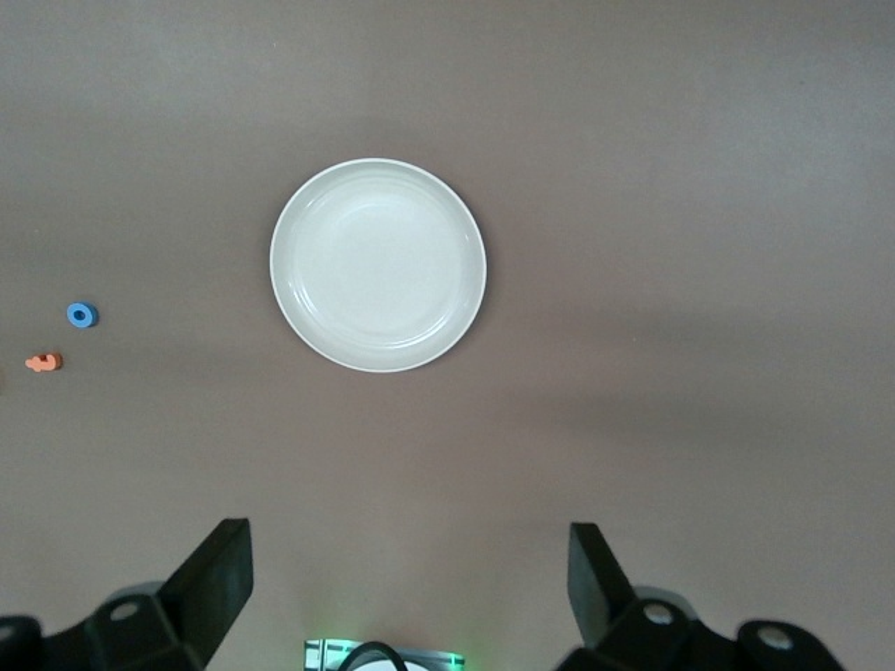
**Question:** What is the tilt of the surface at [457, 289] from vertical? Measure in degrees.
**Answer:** About 68 deg.

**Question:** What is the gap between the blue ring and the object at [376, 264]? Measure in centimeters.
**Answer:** About 19.0 centimetres.

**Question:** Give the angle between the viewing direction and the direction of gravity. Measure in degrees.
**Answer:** About 17 deg.

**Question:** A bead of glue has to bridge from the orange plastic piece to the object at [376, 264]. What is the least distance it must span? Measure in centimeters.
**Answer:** About 24.4 centimetres.

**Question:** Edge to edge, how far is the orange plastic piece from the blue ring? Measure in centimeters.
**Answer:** About 4.0 centimetres.

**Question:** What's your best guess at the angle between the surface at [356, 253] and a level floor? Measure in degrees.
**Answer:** About 1 deg.

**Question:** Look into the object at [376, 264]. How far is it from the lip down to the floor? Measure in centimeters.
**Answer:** About 1.8 centimetres.

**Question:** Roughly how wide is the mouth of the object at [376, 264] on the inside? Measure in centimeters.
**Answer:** About 18.9 centimetres.

